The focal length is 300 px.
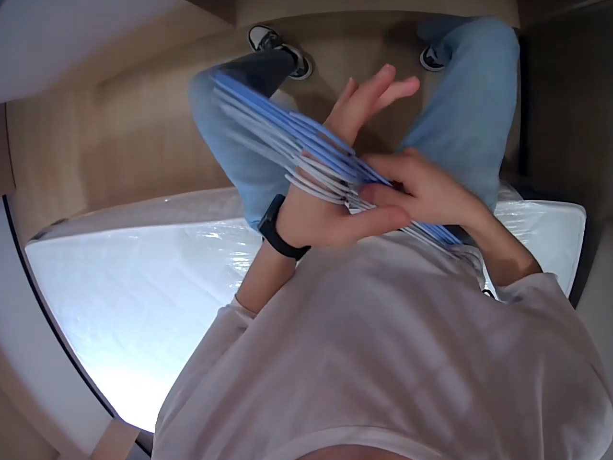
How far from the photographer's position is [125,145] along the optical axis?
41.98 inches

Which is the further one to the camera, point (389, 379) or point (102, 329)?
point (102, 329)

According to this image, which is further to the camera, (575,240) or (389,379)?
(575,240)

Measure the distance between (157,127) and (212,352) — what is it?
42.11 inches

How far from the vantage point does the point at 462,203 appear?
0.899 feet

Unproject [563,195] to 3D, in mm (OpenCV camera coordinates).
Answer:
(737, -124, 612)

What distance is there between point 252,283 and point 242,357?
103 millimetres

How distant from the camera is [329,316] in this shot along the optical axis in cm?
30.5

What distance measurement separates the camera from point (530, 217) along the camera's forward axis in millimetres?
483

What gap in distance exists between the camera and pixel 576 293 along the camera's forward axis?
0.477 metres

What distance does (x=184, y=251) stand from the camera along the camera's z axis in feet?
2.200

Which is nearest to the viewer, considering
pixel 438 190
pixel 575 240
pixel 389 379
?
pixel 389 379

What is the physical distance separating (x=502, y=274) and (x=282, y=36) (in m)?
0.926

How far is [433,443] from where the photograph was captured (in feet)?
0.484

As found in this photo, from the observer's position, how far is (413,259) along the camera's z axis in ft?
1.292

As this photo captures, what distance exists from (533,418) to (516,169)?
106.5 centimetres

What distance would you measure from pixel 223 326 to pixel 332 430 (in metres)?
0.194

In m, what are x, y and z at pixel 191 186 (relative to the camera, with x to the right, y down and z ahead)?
(-0.445, -0.173, 1.078)

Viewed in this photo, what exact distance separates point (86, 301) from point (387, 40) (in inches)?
53.02

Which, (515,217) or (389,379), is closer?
(389,379)

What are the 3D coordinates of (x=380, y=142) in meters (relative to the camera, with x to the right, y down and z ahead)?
(0.258, -0.320, 1.007)

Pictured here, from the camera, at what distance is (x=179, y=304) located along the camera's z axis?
2.440 feet

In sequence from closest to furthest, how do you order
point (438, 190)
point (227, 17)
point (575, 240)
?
1. point (438, 190)
2. point (575, 240)
3. point (227, 17)
